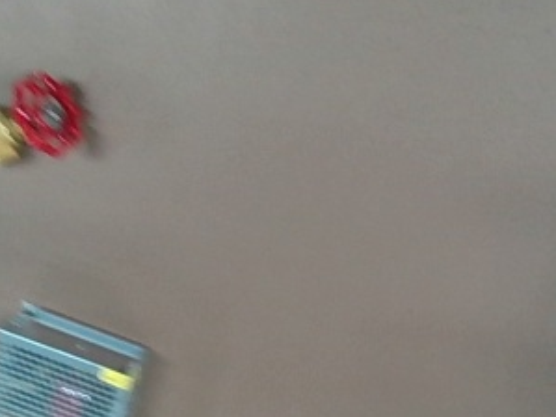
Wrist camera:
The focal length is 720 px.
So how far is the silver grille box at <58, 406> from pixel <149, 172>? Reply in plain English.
~17.6 centimeters
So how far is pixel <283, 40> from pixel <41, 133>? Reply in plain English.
~15.9 centimeters
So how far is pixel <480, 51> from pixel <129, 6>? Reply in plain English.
~22.0 centimeters
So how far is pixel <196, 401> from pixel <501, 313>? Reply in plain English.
~22.6 centimeters
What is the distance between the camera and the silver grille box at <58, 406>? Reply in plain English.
I'd estimate 49.5 centimeters.
